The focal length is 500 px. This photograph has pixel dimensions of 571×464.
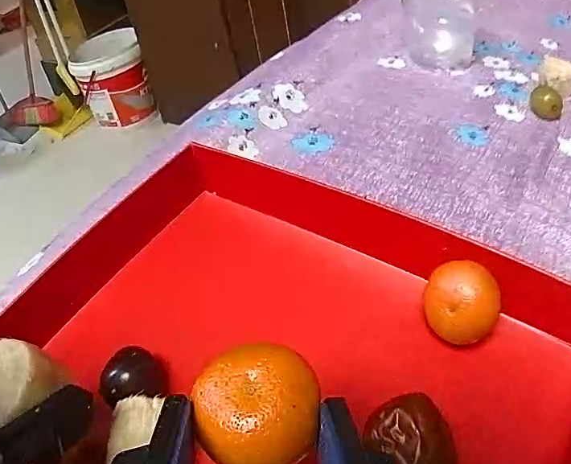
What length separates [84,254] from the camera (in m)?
0.225

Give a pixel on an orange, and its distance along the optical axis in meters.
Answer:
(256, 407), 0.106 meters

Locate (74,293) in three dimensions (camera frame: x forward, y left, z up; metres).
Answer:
(0.226, 0.104, -0.029)

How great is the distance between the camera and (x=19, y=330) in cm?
20.4

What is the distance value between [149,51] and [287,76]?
1.414 m

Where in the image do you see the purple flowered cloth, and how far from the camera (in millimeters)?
(499, 178), 266 millimeters

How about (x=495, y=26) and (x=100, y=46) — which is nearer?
(x=495, y=26)

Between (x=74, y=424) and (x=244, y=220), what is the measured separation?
0.148 metres

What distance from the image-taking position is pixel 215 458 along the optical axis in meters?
0.107

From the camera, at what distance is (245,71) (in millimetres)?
1486

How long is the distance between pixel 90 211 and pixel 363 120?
0.189m

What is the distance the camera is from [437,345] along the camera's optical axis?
19.5 centimetres

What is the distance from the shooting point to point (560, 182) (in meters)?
0.259

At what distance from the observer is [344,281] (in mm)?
225

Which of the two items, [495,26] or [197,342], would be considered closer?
[197,342]

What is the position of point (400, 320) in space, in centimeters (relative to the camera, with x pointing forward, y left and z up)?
(20.6, -5.0, -3.7)

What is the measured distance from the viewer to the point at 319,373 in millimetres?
194

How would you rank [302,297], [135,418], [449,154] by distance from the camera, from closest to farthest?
[135,418] → [302,297] → [449,154]

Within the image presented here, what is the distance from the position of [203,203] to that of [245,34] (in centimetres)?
126.5
